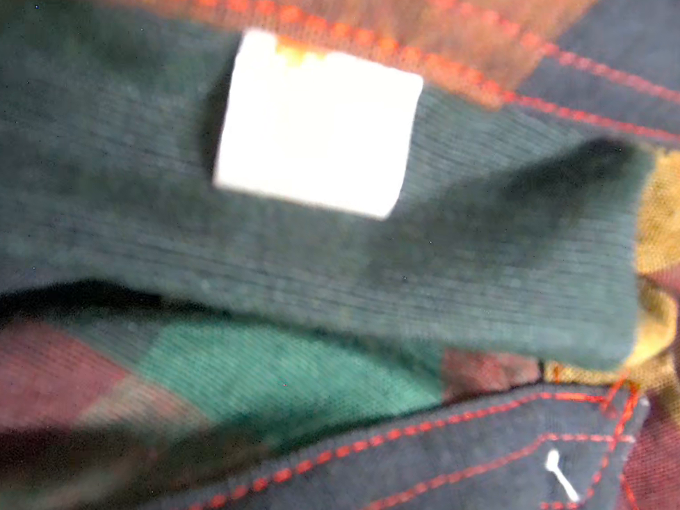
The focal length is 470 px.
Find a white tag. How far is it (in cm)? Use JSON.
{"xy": [317, 126], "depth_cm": 5.9}
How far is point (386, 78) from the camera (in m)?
0.059
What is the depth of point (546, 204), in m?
0.068
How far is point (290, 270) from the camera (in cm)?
6.0
